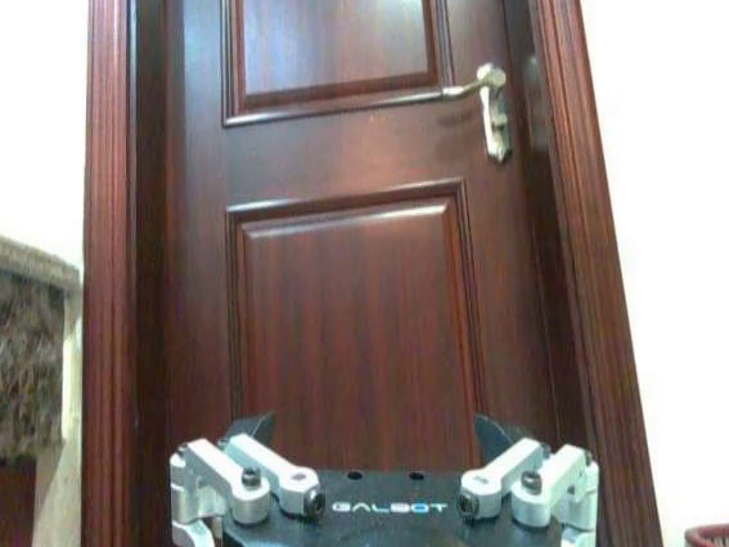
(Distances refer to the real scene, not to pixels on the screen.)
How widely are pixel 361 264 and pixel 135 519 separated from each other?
0.471 m

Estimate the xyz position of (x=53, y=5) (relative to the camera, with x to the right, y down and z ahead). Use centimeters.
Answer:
(-56.0, -36.0, 74.1)

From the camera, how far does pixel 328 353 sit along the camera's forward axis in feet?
2.451

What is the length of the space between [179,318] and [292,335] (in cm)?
20.8

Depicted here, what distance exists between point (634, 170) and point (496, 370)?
33.1cm

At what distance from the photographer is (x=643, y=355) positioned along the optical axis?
64.3 cm

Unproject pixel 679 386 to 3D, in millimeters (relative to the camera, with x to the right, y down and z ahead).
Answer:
(475, 129, 636)

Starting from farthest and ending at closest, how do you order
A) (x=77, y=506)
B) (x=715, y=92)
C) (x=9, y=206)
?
(x=715, y=92), (x=9, y=206), (x=77, y=506)

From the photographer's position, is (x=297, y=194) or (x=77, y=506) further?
(x=297, y=194)

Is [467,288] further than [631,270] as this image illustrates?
Yes

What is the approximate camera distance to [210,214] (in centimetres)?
78.4

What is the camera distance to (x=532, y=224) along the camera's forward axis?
766 millimetres

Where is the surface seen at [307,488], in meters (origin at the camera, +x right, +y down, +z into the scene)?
(-0.018, 0.051, 0.131)

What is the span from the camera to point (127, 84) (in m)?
0.698

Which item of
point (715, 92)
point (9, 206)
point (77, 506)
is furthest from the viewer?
point (715, 92)

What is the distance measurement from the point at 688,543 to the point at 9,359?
3.089 feet

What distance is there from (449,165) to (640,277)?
34.5 cm

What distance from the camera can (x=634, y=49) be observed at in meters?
0.727

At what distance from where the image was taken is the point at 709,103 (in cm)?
70.9

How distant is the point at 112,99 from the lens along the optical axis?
689 mm

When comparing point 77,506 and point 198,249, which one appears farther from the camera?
point 198,249

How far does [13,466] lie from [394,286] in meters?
0.619

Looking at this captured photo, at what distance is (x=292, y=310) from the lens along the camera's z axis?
0.758 meters
